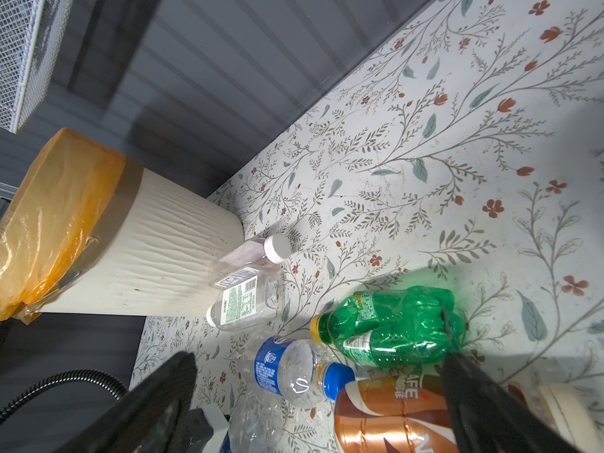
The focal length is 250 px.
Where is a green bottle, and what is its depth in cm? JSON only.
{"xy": [391, 329], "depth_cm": 21.8}
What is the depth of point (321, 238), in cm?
37.6
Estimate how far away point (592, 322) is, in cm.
17.5
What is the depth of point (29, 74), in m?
0.323
